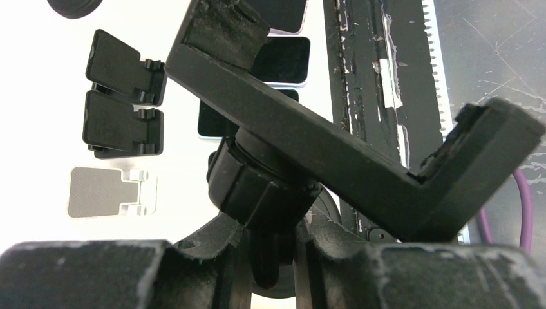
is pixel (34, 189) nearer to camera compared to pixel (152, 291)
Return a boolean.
False
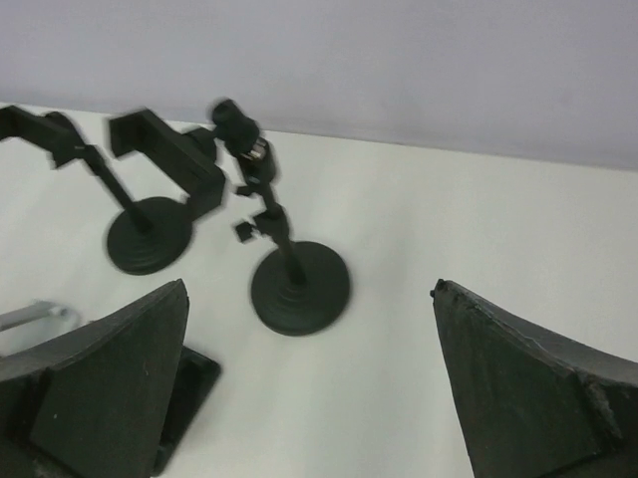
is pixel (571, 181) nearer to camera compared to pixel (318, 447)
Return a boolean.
False
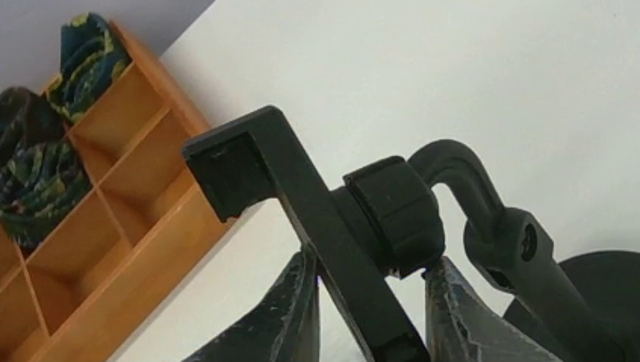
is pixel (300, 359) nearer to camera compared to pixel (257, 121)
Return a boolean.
True
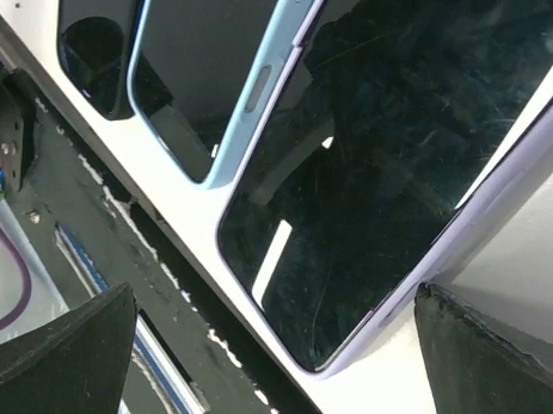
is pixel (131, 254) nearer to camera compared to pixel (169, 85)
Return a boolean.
False
